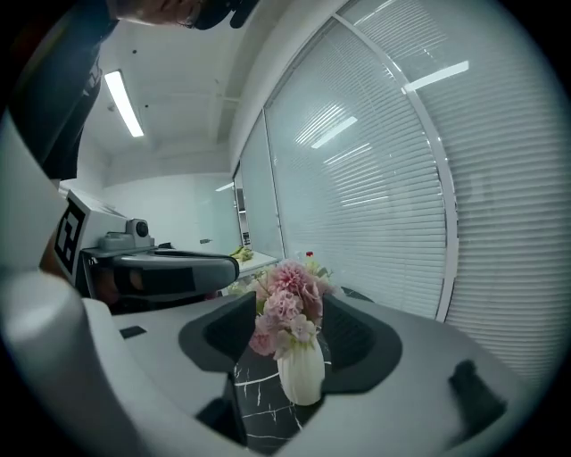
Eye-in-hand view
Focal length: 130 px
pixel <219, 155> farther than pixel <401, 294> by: 2.40 metres
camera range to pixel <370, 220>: 0.53 metres
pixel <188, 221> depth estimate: 2.44 metres
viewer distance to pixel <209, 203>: 2.67 metres
